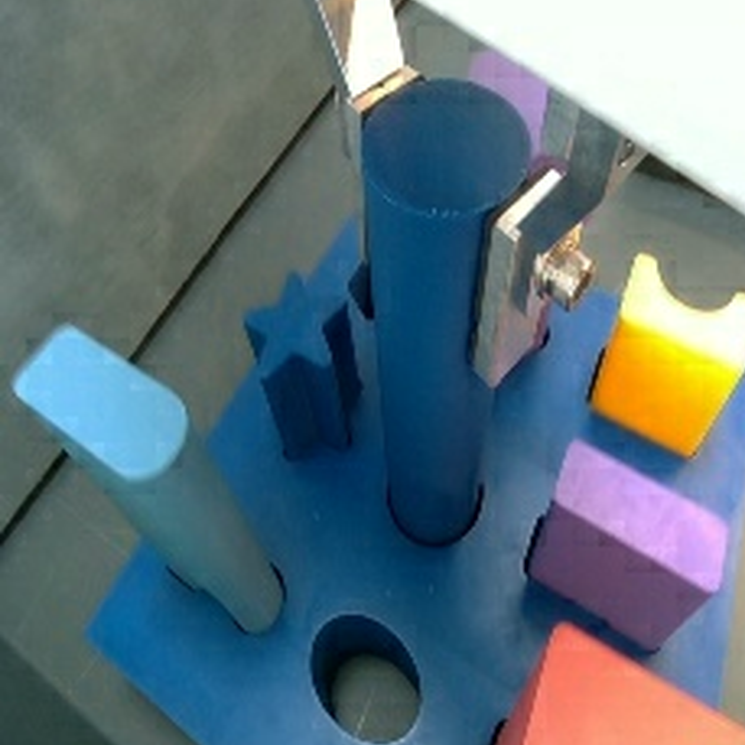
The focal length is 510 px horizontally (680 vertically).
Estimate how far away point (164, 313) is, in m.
0.35
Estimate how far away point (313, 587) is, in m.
0.21
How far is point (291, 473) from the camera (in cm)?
23.5
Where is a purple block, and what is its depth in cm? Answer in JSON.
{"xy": [626, 548], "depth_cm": 16.1}
